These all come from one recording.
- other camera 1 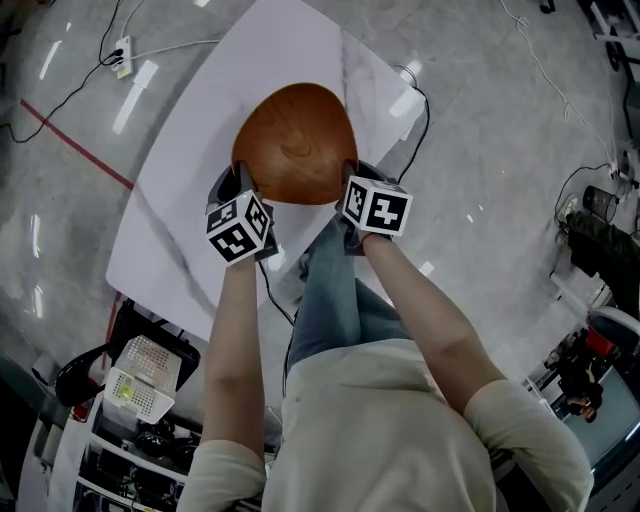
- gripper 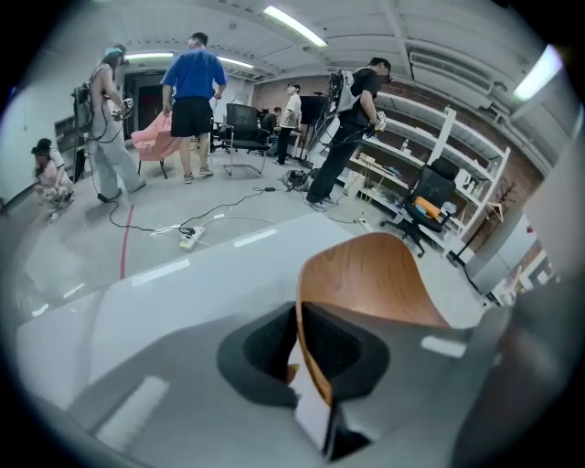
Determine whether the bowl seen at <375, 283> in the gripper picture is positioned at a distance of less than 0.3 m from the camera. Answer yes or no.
yes
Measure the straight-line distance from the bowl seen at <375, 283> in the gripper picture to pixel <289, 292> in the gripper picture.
0.15 m
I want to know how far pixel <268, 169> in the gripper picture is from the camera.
2.23 m
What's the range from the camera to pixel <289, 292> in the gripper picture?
0.24 m
